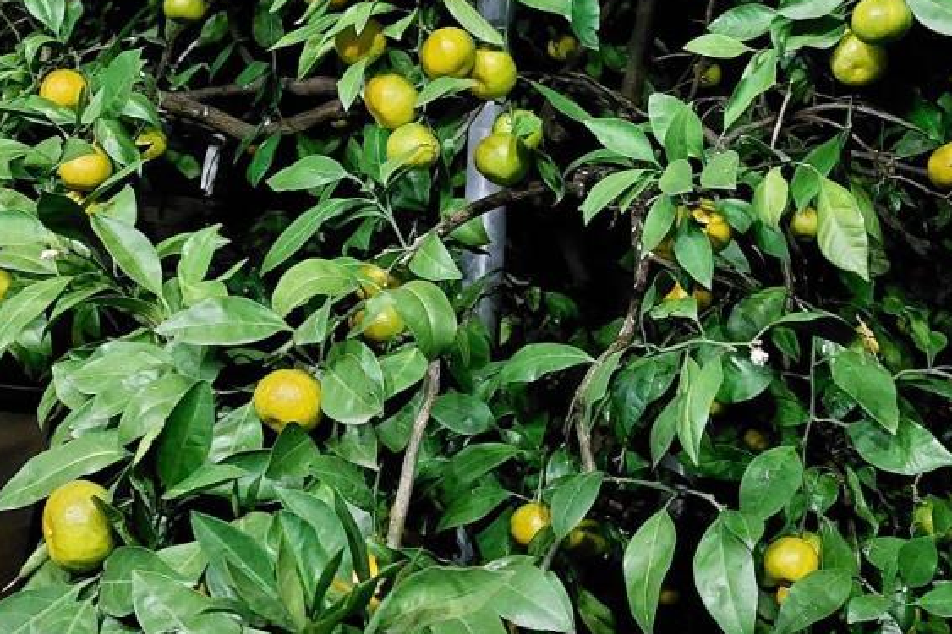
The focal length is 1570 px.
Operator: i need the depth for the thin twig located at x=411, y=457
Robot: 1058 mm
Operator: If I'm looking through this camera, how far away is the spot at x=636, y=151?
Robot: 1122 mm
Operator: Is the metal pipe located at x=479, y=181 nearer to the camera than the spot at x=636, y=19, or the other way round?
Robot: the metal pipe located at x=479, y=181
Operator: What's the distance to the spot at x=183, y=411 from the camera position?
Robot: 962 mm
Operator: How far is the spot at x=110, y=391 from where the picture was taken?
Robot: 1012 mm
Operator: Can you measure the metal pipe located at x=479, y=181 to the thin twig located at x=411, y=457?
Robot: 413 mm
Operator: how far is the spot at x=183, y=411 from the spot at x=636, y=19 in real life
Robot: 1052 mm
